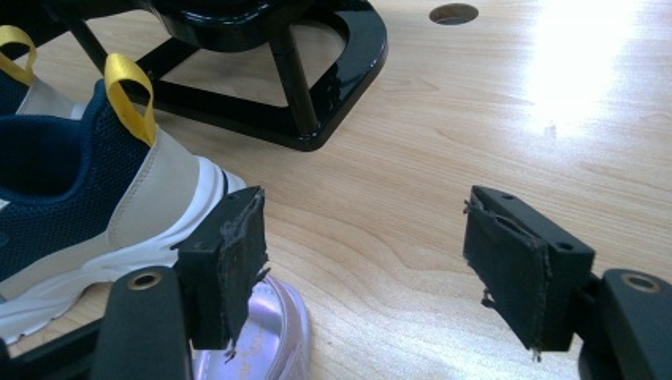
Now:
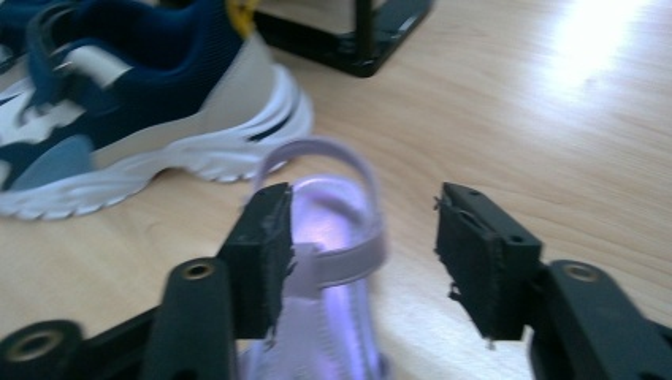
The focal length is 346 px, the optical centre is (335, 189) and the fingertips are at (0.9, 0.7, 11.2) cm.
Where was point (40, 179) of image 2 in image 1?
out of view
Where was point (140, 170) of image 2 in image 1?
[61, 291]
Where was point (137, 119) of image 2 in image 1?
[35, 247]
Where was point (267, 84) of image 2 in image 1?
[185, 186]
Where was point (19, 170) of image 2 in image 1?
out of view
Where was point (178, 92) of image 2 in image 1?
[76, 215]
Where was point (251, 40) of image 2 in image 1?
[158, 144]
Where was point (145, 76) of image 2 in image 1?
[32, 205]
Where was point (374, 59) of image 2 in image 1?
[318, 131]
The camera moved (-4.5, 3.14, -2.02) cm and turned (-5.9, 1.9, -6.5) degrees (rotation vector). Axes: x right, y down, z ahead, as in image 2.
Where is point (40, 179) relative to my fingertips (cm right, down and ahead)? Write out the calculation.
Same point in image 1: out of view, so can't triangulate
Estimated depth ≈ 19.3 cm
Right of the camera ≈ -16.6 cm
Down from the camera ≈ -0.6 cm
From the fingertips = (right, down, depth) - fingertips = (-16.6, -0.6, 19.3) - (0.9, 0.7, 11.2) = (-17.5, -1.3, 8.1) cm
Would closing now pinch that exact spot? no
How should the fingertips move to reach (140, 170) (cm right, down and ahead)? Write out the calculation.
Same point in image 1: (61, 291)
Lens distortion: small
Corrected for the turn = (61, 291) rotated by (5.9, -1.9, 6.5) degrees = (40, 223)
Disparity in x = 40 - 140 = -100 px
Pixels from centre = 40 - 335 = -295 px
Depth = (focal length × move right - pixels from centre × move ahead) / disparity = (346 × (-4.5) - (-295) × (-2.02)) / (-100) = (-1557 - 595.9) / (-100) = -2152.9 / (-100) = 21.5 cm
Right of the camera = (x - centre x) × depth / focal length = (140 - 335) × 21.5 / 346 = -12.1 cm
Down from the camera = (y - centre y) × depth / focal length = (170 - 189) × 21.5 / 346 = -1.2 cm
From the fingertips = (right, down, depth) - fingertips = (-12.1, -1.2, 21.5) - (0.9, 0.7, 11.2) = (-13.0, -1.9, 10.3) cm
Would closing now pinch that exact spot? no
